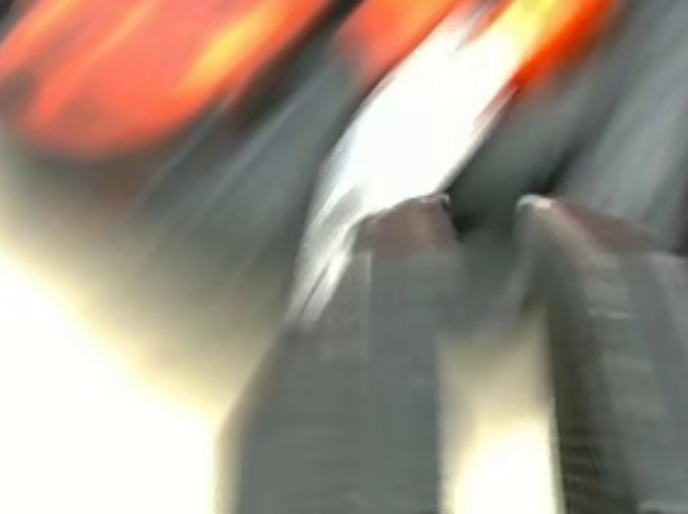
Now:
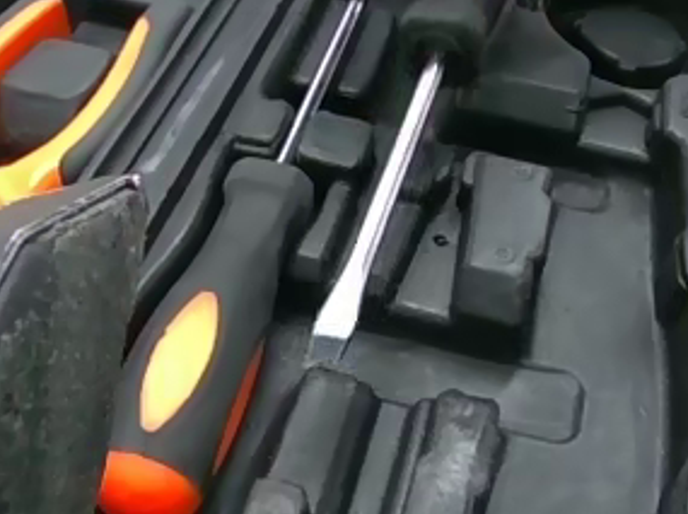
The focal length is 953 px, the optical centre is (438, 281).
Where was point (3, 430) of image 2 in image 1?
on the gripper
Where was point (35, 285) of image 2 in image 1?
on the gripper
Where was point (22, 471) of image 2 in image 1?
on the gripper
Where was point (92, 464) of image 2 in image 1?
on the gripper
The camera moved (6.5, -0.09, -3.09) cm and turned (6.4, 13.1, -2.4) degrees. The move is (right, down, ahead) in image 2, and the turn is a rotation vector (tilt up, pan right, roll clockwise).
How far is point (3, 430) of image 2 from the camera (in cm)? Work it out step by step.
Match in image 1: it moves with the camera, so can't triangulate
Depth ~ 6.6 cm
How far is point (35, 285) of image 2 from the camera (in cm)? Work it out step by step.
Match in image 1: it moves with the camera, so can't triangulate
Depth ~ 7.1 cm
